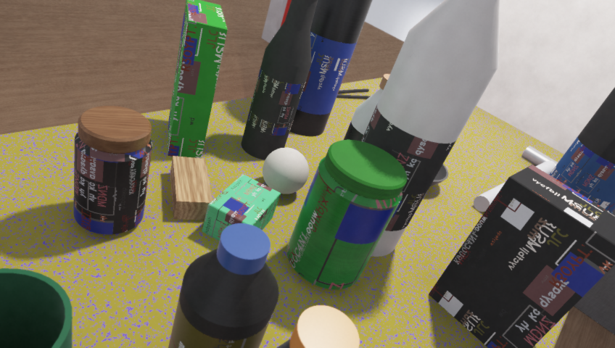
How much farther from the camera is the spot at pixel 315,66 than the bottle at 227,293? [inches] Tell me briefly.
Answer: Roughly 14.2 in farther from the camera.
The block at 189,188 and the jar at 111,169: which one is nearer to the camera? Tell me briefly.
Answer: Going with the jar.
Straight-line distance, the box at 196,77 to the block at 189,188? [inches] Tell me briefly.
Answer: About 4.9 in apart.
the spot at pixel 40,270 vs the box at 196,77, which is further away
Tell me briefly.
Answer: The box at 196,77 lies farther out.
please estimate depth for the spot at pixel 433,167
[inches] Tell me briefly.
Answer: 16.7 in, roughly.
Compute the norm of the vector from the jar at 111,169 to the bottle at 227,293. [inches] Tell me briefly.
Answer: Roughly 6.6 in.
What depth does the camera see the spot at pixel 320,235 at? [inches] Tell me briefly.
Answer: Roughly 15.2 in.
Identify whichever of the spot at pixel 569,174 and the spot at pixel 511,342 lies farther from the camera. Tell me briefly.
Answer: Looks like the spot at pixel 569,174.
